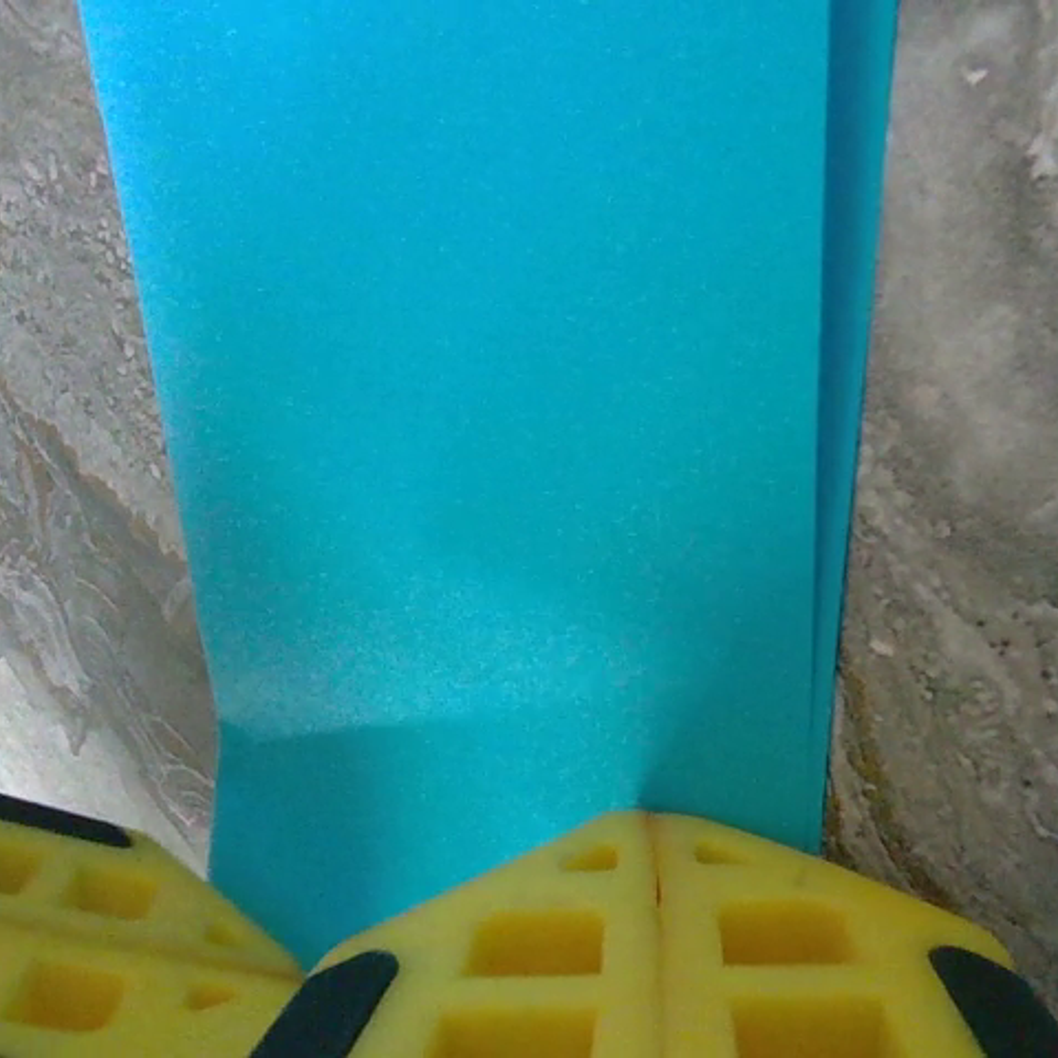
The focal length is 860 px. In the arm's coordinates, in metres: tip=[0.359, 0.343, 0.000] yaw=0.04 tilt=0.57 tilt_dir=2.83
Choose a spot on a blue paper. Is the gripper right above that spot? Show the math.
Blue paper: at (481, 270)
Where the gripper would land: (667, 855)
Offset right in the picture ≈ -0.019 m
Offset up in the picture ≈ 0.061 m
Picture right, in the arm's axes = (cos(yaw), sin(yaw)) = (cos(0.04), sin(0.04)) = (0.999, 0.040)
Picture up, in the arm's axes = (-sin(yaw), cos(yaw)) = (-0.040, 0.999)
Move = offset right × picture right + offset up × picture up = -0.019 × (0.999, 0.040) + 0.061 × (-0.040, 0.999) = (-0.021, 0.060) m
Target = tip + move = (0.359, 0.343) + (-0.021, 0.060) = (0.338, 0.403) m
Distance to move = √((-0.021)² + 0.060²) = 0.064 m
Lined up (within 0.02 m)? 0.064 ≥ 0.02, so no
